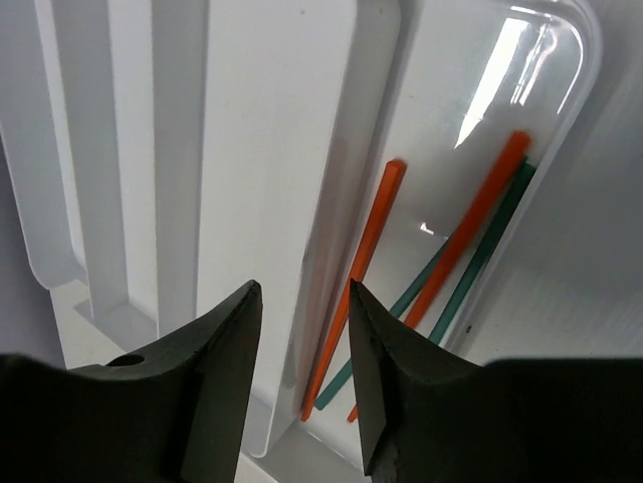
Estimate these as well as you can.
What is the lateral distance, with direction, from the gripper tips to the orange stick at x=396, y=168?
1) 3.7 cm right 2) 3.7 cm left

1

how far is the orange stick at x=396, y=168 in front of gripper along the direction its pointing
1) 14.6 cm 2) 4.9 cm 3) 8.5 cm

2

